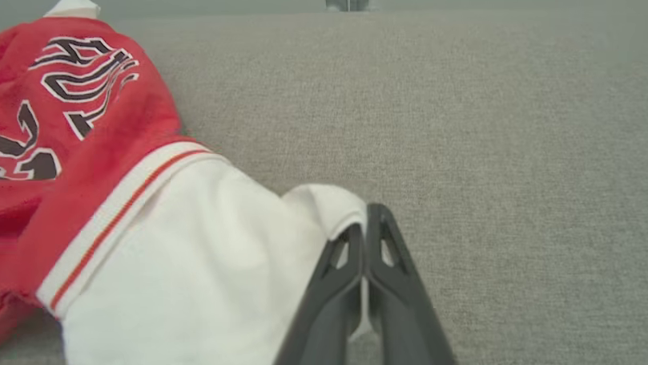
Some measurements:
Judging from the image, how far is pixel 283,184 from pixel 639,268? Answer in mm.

184 mm

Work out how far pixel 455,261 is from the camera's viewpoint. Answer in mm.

186 mm

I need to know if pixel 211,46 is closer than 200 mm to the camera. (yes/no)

No

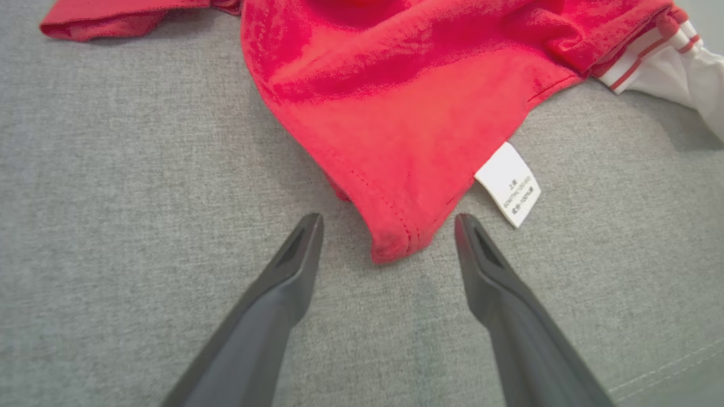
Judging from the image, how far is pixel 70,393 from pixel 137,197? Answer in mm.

64 mm

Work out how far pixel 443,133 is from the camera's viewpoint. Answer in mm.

147 mm

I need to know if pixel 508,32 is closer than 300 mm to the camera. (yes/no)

Yes

